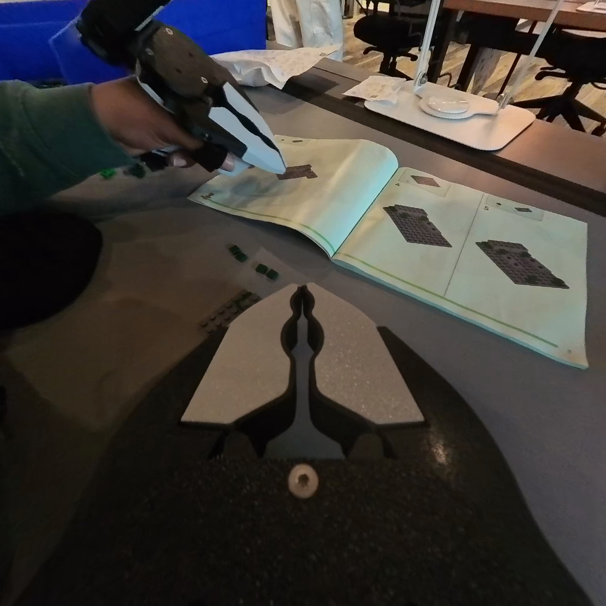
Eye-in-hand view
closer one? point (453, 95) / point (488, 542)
point (488, 542)
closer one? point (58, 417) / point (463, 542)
point (463, 542)
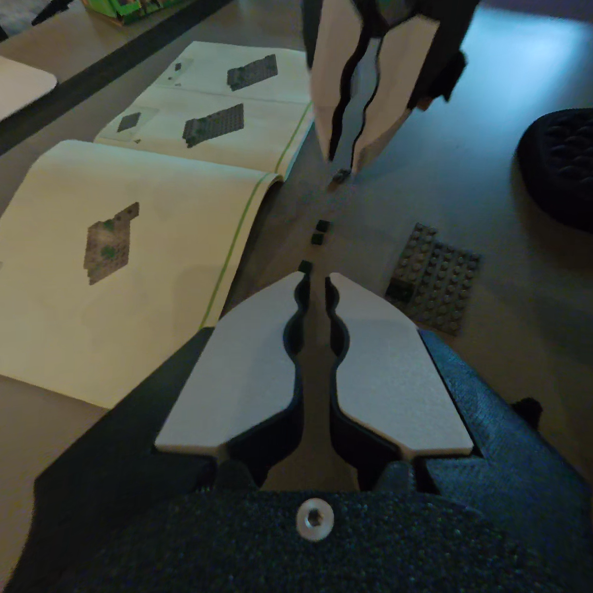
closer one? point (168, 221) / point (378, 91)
point (378, 91)
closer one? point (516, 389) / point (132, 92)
point (516, 389)
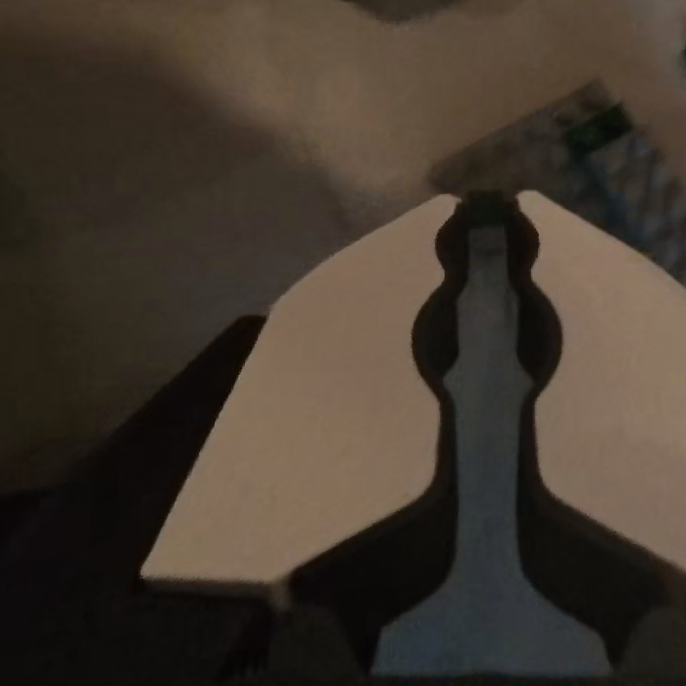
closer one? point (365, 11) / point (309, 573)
point (309, 573)
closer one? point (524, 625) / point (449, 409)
point (449, 409)
